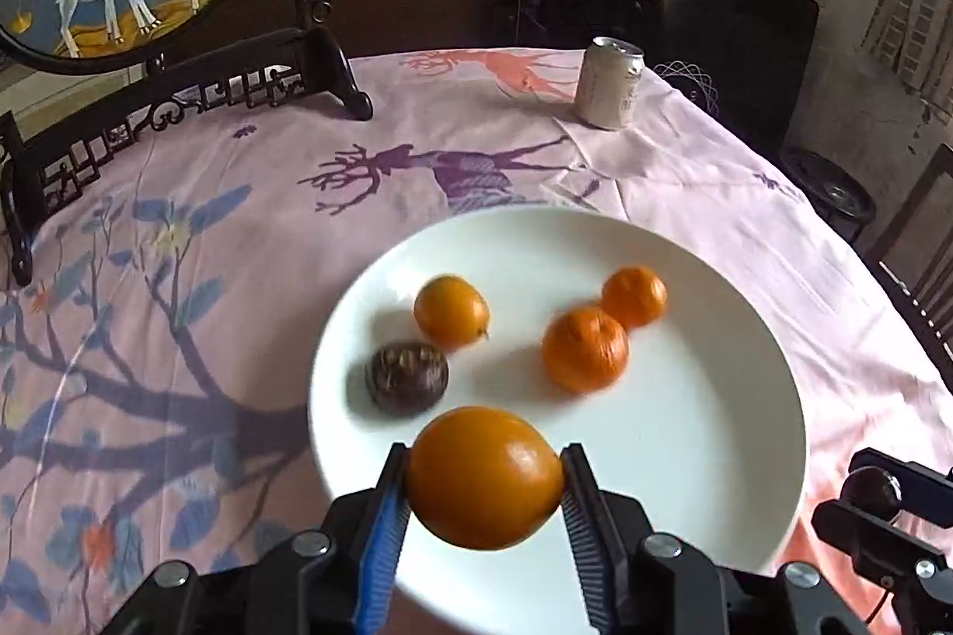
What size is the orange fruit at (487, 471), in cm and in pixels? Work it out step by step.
Physical size: about 3.5 cm
Endpoints: (429, 530), (533, 427)
Size in pixels = sqrt((533 - 429)^2 + (530 - 427)^2) = 146 px
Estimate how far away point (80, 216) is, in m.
0.317
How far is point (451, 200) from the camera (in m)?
0.342
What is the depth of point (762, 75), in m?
1.109
